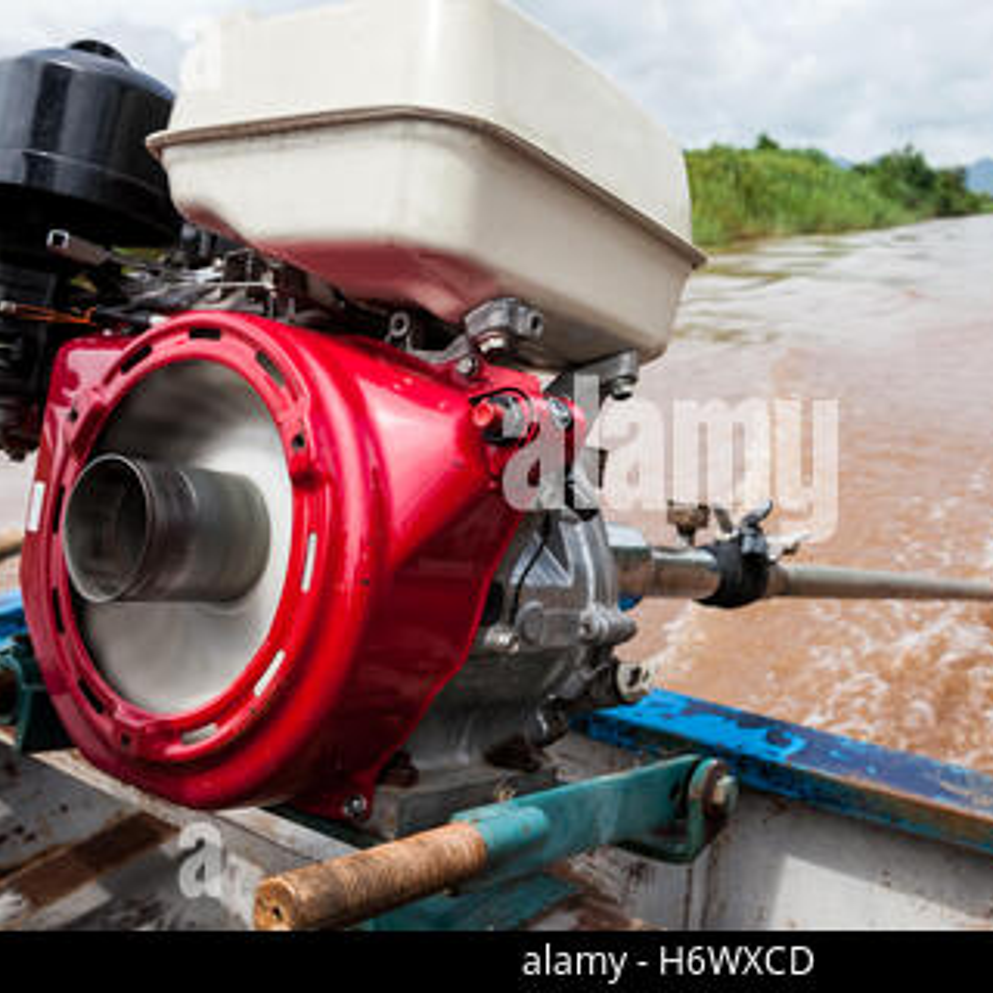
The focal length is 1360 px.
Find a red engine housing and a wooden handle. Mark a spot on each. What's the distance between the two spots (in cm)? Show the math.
Red engine housing: at (345, 563), depth ≈ 89.3 cm
Wooden handle: at (370, 882), depth ≈ 76.3 cm
Offset in the image plane ≈ 17.8 cm
Depth offset = 89.3 − 76.3 = 13.0 cm
Total distance = √(offset in the image plane² + depth offset²) = √(17.8² + 13.0²) = 22.0 cm
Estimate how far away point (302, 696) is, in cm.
90.1
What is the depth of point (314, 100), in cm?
93.2
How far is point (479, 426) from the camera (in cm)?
91.7
